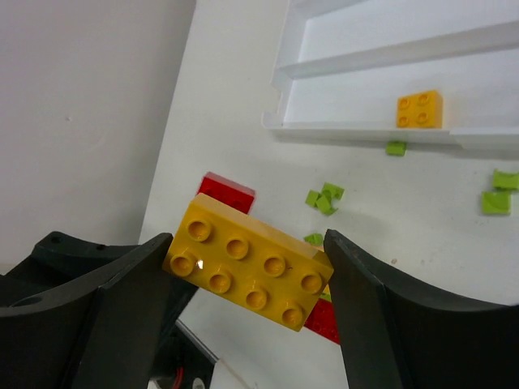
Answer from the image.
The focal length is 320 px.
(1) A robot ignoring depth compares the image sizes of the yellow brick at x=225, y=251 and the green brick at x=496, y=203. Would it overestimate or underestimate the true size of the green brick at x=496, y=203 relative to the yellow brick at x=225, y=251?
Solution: underestimate
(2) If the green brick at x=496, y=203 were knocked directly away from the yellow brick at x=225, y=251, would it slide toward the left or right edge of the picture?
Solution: right
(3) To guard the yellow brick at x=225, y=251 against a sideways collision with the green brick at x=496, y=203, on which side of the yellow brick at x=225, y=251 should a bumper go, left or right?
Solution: right
